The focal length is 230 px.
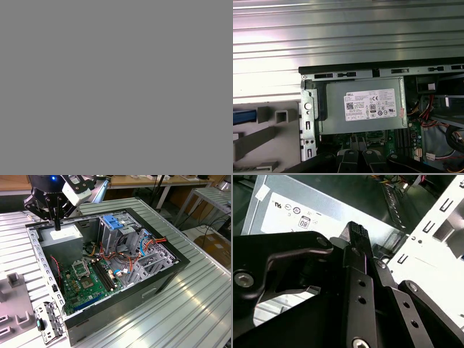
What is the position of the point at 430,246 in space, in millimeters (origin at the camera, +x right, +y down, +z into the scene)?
(144, -26, 407)

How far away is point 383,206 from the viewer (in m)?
0.244

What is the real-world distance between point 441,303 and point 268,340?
18.99 inches

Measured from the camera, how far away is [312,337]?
0.233 feet

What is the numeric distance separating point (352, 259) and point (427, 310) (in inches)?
1.67

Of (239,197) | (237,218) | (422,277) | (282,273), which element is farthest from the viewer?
(422,277)

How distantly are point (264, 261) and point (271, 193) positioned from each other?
0.428ft

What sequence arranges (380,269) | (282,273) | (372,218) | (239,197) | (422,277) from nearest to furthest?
1. (282,273)
2. (380,269)
3. (372,218)
4. (239,197)
5. (422,277)

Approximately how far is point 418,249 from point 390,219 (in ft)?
0.137

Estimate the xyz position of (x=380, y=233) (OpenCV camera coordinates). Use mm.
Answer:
(30, -26, 214)

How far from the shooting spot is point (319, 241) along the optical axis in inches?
4.44

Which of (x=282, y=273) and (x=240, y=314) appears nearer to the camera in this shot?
(x=240, y=314)

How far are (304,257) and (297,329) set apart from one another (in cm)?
4.0

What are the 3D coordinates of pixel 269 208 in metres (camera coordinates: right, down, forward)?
(-0.072, -0.048, 0.201)

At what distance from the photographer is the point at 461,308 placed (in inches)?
19.54

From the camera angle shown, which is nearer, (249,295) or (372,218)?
(249,295)

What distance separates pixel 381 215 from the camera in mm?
220

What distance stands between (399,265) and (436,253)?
0.229 m

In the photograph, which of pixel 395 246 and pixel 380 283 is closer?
pixel 380 283

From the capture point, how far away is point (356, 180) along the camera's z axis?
0.270 m

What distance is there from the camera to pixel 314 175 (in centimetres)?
21.4

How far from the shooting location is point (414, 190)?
0.885 ft

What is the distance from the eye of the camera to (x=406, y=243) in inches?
7.96
